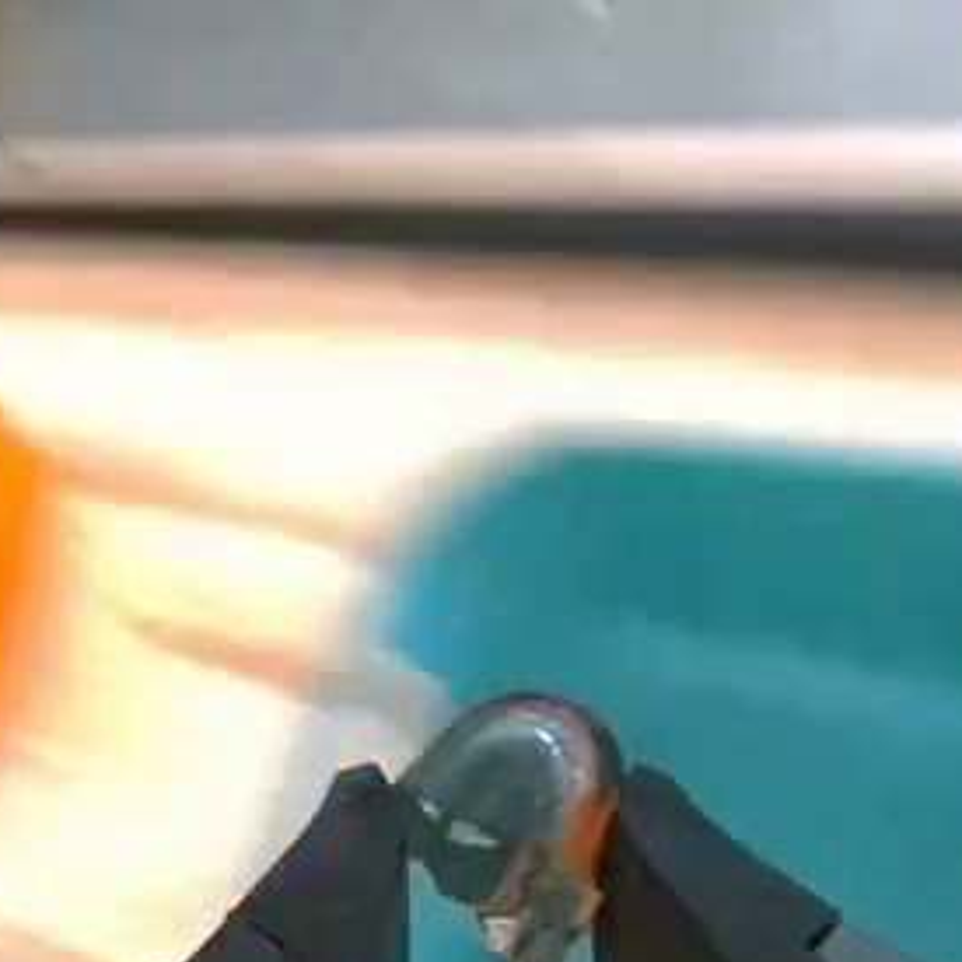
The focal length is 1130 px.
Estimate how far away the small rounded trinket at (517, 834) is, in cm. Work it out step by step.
Actual size ≈ 2.1 cm
Opposite edges: (449, 897), (614, 746)
Size in the image = √((614 − 449)² + (897 − 746)²) = 224 px
Distance from the camera = focal length × actual size ÷ size in the image = 1130 × 2.1 ÷ 224 = 10.6 cm
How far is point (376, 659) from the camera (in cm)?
31.5
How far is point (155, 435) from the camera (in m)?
0.393
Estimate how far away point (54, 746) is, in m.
0.362
